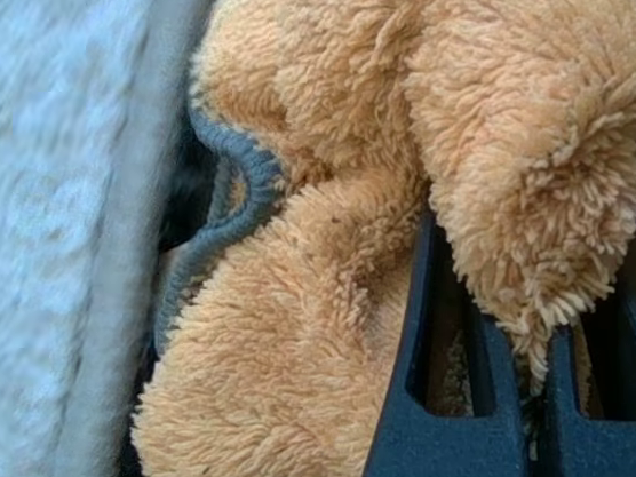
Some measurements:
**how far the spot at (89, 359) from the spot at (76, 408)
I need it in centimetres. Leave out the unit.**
1.3

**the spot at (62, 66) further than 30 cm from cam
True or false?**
False.

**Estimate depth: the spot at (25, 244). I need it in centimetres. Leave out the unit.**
21.1

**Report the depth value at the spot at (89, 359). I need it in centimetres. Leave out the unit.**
20.2

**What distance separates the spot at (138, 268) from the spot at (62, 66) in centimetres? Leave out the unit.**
5.9

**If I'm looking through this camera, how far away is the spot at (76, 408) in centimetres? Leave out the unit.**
20.2

